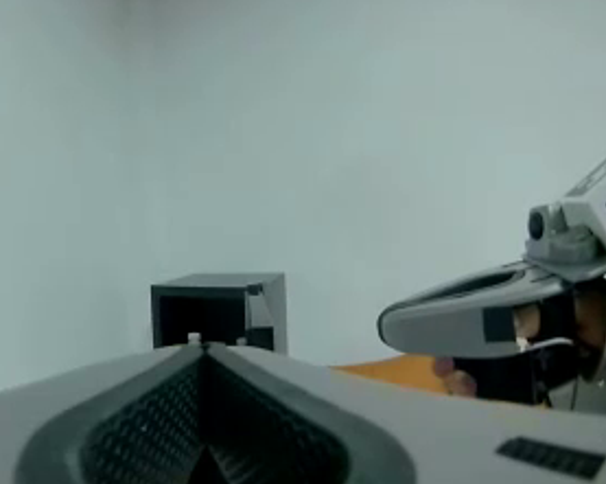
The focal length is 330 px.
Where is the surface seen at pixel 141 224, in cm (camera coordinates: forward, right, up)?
(131.2, -69.1, 6.2)

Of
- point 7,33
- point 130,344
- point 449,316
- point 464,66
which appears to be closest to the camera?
point 449,316

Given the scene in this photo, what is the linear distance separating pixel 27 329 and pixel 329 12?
164.9cm

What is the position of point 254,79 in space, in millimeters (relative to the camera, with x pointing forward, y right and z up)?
(1257, -172, 665)

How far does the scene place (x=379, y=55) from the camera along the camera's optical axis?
1.19 meters

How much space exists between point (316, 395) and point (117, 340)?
1.47 meters

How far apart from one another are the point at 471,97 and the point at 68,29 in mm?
1610

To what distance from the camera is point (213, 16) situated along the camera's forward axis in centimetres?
125.7

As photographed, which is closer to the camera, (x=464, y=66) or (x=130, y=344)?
(x=464, y=66)

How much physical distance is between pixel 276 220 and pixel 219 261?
0.29 m

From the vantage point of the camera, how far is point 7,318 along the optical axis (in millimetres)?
751

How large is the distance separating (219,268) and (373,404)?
1.30 m

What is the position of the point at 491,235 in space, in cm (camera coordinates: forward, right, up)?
(119.2, 67.1, 0.7)

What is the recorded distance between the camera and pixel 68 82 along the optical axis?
38.02 inches

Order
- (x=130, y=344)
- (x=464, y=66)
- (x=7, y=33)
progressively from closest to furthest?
(x=7, y=33), (x=464, y=66), (x=130, y=344)

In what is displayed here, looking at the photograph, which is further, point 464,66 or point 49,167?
point 464,66

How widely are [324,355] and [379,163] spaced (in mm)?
744

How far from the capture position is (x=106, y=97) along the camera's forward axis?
1185 mm

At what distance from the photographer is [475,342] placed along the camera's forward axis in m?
0.19

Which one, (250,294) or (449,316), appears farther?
(250,294)

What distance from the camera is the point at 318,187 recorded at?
1262 mm

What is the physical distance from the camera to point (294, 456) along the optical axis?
0.249ft

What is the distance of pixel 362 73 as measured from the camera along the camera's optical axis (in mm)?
1202
